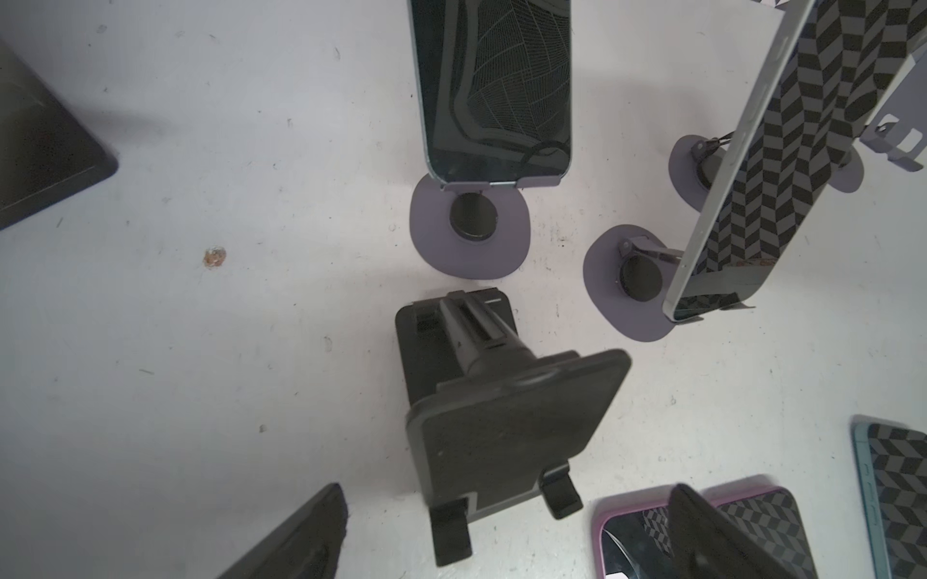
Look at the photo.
Would the empty black stand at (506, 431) remain out ahead of the end effector after it moves 3.5 cm forward? Return a boolean.
Answer: False
What left/right and up/down correction puts the empty black stand dead ahead of the jaws? Reply in plain English.
Answer: The move is 0.4 cm right and 0.7 cm up.
